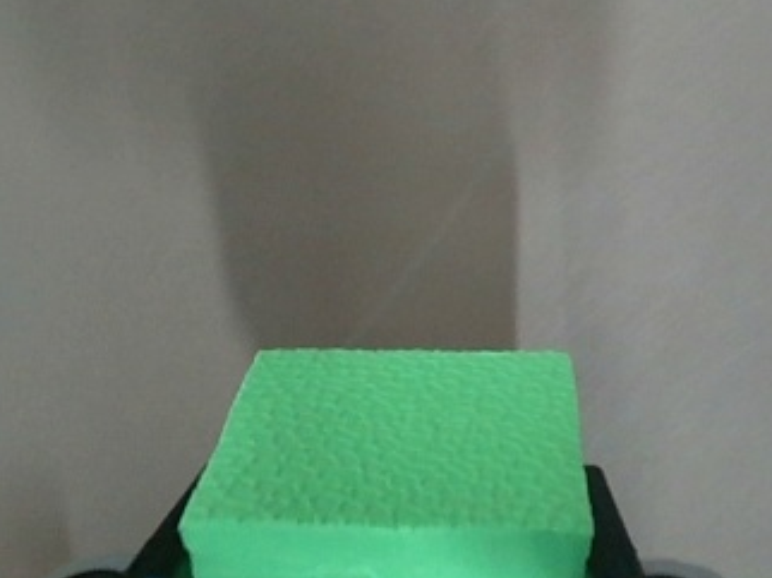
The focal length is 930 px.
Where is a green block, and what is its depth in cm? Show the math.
Pixel: (387, 524)
Endpoints: (190, 554), (586, 554)
Apparent size = 586 - 190 = 396 px
True size: about 5.4 cm
Distance = focal length * true size / apparent size = 930 * 5.4 / 396 = 12.7 cm
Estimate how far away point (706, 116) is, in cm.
21.1
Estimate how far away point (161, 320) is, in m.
0.232
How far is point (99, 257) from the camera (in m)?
0.229
